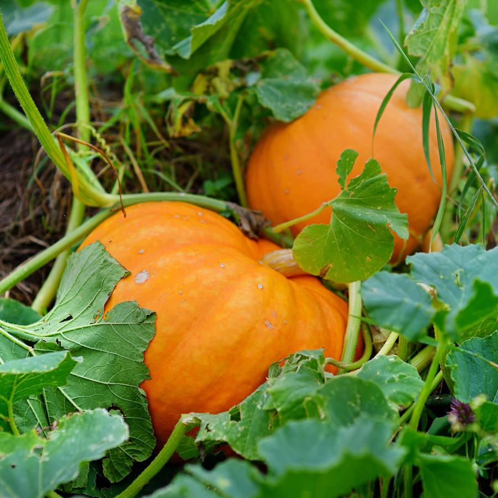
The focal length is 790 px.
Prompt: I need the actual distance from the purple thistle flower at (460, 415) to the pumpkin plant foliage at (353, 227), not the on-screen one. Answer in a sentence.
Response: My estimate is 0.270 m.

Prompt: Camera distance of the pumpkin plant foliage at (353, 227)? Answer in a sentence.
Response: It's about 0.962 m away.

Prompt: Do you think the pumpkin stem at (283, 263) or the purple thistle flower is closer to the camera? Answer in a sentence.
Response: That would be the purple thistle flower.

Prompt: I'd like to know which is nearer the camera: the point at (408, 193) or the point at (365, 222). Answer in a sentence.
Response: The point at (365, 222) is closest.

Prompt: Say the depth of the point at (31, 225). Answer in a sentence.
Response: The depth is 1.307 m.

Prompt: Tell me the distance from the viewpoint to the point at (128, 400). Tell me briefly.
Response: 0.935 m, roughly.

